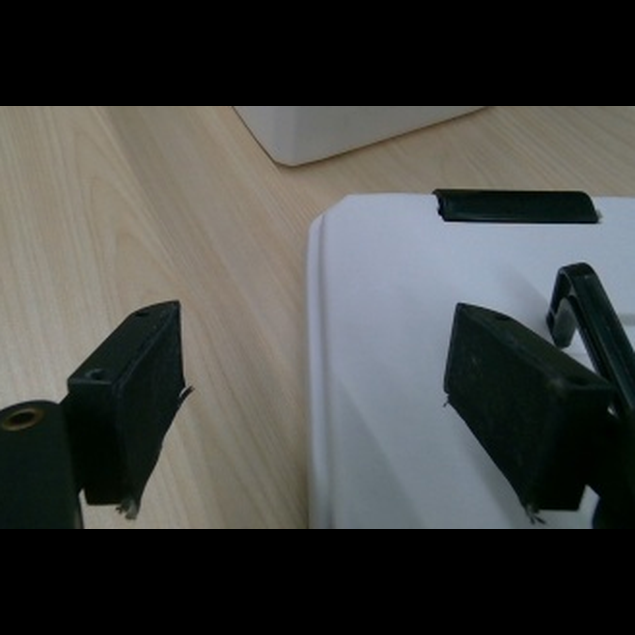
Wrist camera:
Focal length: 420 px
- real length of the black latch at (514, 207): 69 millimeters
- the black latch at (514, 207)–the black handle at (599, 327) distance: 85 millimeters
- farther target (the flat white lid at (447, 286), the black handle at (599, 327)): The flat white lid
